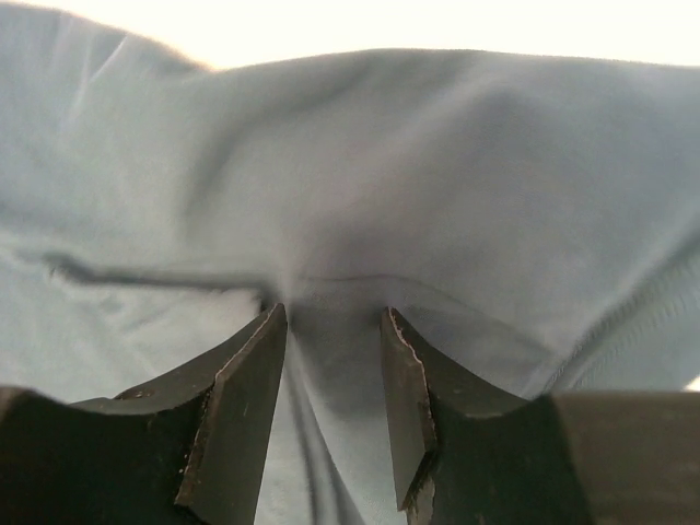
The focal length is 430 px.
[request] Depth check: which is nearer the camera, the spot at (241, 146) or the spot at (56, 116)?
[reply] the spot at (241, 146)
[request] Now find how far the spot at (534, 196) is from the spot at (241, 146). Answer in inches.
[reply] around 4.1 inches
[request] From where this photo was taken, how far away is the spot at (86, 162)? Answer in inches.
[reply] around 7.2 inches
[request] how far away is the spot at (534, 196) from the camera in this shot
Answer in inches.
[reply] around 5.3 inches
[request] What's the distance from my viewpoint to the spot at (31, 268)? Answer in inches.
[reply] around 8.4 inches
